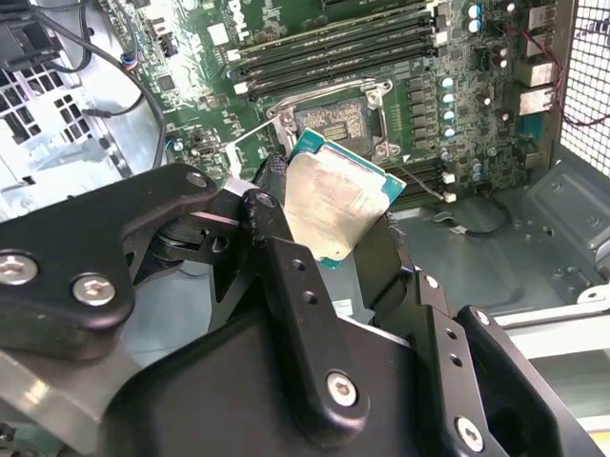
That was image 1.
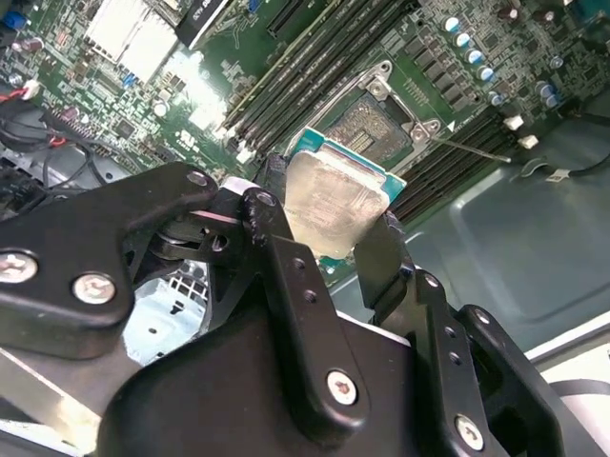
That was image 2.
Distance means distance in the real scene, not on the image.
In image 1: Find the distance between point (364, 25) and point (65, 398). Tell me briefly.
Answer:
I get 0.286 m.
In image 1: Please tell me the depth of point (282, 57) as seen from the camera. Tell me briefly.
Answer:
0.282 m from the camera.
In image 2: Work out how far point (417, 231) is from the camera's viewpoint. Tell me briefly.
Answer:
Point (417, 231) sits about 0.317 m away.
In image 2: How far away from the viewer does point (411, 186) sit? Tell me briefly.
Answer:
0.297 m.
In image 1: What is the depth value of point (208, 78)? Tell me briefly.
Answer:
That's 0.296 m.
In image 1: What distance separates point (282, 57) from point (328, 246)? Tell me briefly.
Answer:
That's roughly 0.184 m.
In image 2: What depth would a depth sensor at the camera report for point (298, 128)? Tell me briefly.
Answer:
0.272 m from the camera.
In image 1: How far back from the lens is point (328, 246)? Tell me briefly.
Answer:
The camera is 0.159 m from point (328, 246).
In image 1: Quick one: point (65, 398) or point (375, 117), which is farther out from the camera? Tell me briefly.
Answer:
Point (375, 117) is the more distant one.
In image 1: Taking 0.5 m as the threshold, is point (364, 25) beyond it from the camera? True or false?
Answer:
false
